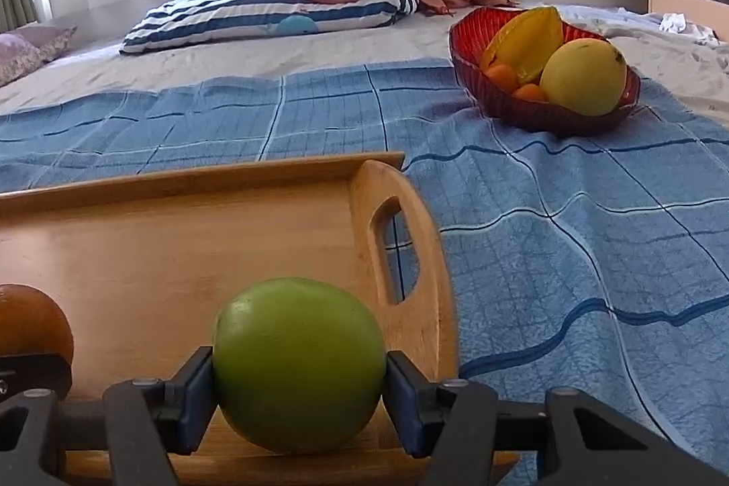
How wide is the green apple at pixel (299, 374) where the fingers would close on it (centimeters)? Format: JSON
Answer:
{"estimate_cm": 4}
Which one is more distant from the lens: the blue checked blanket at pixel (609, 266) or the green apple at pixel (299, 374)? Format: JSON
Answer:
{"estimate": "blue checked blanket"}
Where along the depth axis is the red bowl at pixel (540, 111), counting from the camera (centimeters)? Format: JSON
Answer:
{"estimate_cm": 42}
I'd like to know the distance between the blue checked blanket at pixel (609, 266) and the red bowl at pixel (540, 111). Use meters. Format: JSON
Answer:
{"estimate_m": 0.23}
